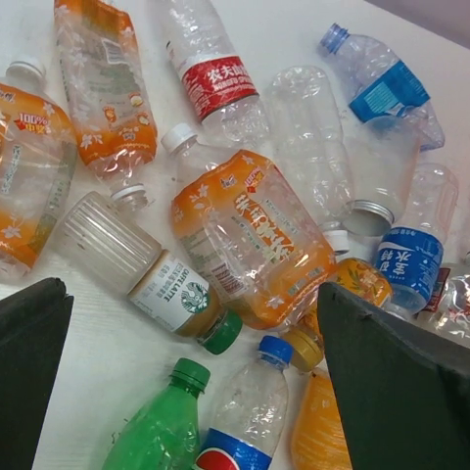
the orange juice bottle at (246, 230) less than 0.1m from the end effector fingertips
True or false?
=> false
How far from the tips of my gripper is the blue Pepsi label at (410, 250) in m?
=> approximately 0.36m
